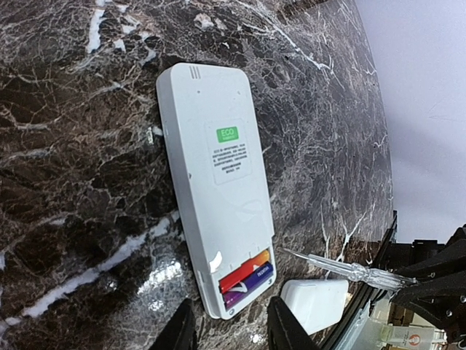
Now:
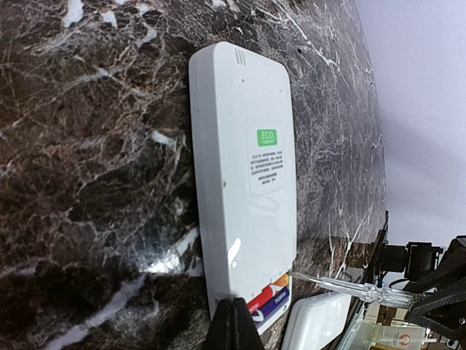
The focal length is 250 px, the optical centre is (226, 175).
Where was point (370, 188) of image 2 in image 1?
[372, 185]
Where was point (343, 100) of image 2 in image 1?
[337, 101]
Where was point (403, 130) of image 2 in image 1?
[409, 129]
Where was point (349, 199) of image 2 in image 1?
[345, 193]
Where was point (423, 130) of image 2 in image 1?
[428, 129]
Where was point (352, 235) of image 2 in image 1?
[351, 229]
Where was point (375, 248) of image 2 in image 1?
[381, 245]
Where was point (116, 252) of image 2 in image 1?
[124, 213]
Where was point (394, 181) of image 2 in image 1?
[401, 180]
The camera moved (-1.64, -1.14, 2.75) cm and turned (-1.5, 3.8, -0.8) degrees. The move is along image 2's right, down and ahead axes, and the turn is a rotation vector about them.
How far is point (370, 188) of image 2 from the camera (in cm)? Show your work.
Same point in image 1: (372, 185)
Lens distortion: too large to triangulate
Estimated depth ≈ 38.7 cm
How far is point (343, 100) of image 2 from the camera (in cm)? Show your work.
Same point in image 1: (337, 101)
Lens distortion: too large to triangulate
Estimated depth ≈ 26.7 cm
